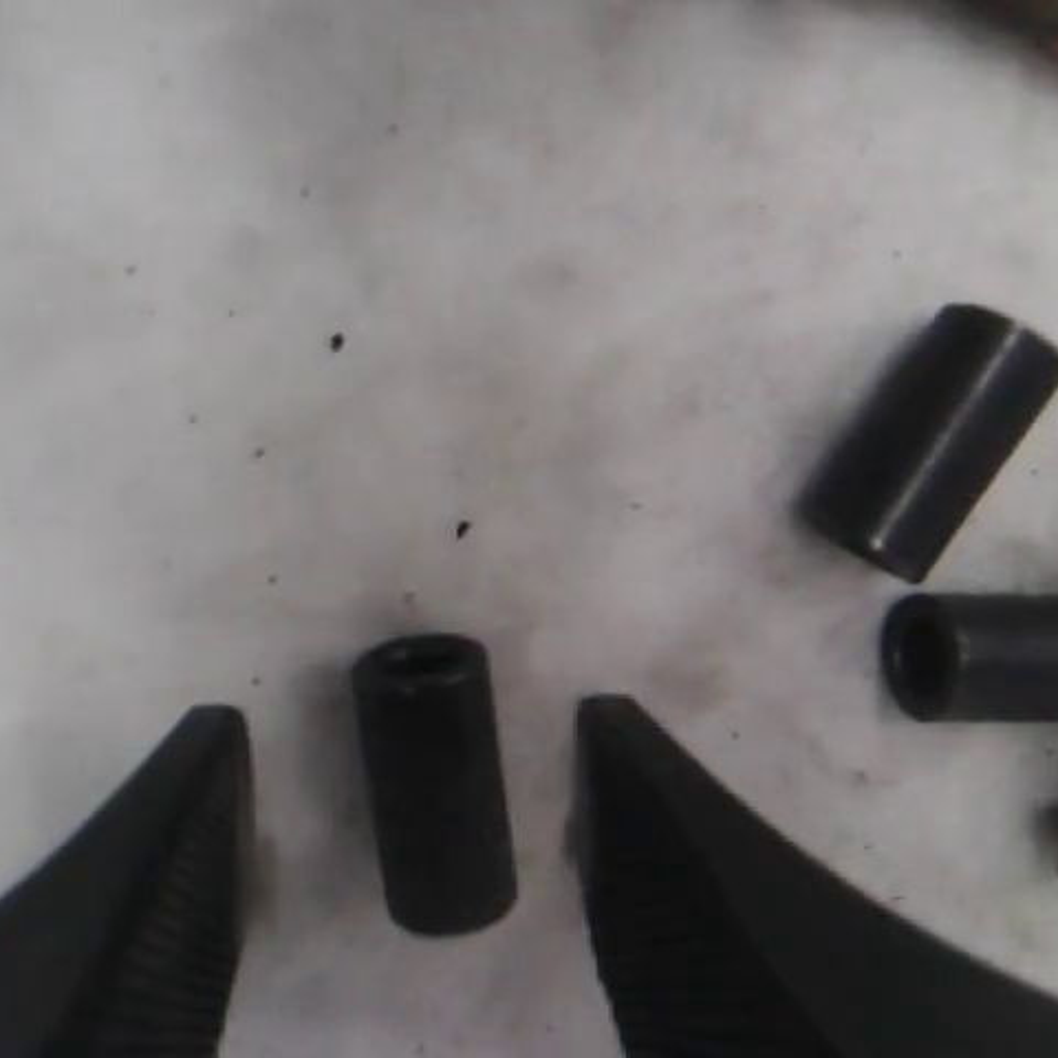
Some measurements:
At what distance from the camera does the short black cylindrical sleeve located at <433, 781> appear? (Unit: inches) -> about 5.2 inches
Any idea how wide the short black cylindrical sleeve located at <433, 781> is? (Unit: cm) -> about 1.7 centimeters
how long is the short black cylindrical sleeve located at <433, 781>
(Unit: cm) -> about 3.8 centimeters
